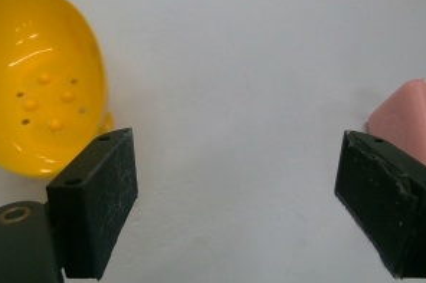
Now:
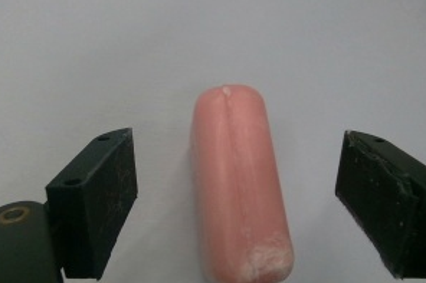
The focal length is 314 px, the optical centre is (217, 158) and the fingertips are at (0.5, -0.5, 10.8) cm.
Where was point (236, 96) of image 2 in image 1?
out of view
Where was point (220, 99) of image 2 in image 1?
[420, 87]
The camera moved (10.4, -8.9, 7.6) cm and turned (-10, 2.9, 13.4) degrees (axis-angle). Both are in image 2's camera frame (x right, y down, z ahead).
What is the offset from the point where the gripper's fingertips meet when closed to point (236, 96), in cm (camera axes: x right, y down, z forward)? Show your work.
Match in image 1: out of view, so can't triangulate
Depth by eye ≈ 12.4 cm
Right of the camera = (x − centre x) × depth / focal length = (236 − 217) × 12.4 / 314 = 0.8 cm
Down from the camera = (y − centre y) × depth / focal length = (96 − 158) × 12.4 / 314 = -2.4 cm
From the fingertips = (right, down, depth) − fingertips = (0.8, -2.4, 12.4) − (0.5, -0.5, 10.8) = (0.3, -1.9, 1.6) cm
Is that point where the fingertips would close? no
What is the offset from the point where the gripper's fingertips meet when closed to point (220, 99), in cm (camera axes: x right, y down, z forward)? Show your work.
Match in image 1: (420, 87)
Lens distortion: small
With the camera's turn undone = (420, 87) rotated by (10, -2.9, -13.4) degrees = (382, -16)
Disparity in x = 382 − 220 = 162 px
Pixels from centre = 382 − 217 = 165 px
Depth = (focal length × move right − pixels from centre × move ahead) / disparity = (314 × 10.4 − 165 × 7.6) / 162 = (3265.6 − 1254) / 162 = 2011.6 / 162 = 12.4 cm
Right of the camera = (x − centre x) × depth / focal length = (220 − 217) × 12.4 / 314 = 0.1 cm
Down from the camera = (y − centre y) × depth / focal length = (99 − 158) × 12.4 / 314 = -2.3 cm
From the fingertips = (right, down, depth) − fingertips = (0.1, -2.3, 12.4) − (0.5, -0.5, 10.8) = (-0.4, -1.8, 1.6) cm
Is that point where the fingertips would close? no
